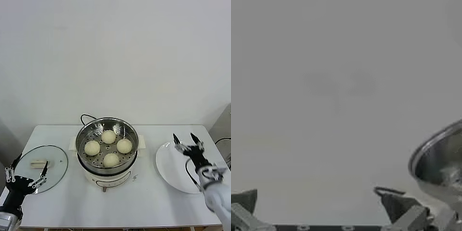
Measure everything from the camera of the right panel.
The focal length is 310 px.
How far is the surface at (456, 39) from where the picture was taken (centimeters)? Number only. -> 69.6
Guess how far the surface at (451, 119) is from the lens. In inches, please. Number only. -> 27.8
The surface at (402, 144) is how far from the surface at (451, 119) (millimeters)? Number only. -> 122
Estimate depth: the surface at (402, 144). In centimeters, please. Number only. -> 68.1
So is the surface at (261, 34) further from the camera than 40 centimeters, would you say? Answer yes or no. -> yes
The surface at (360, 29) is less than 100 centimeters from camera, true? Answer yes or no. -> yes
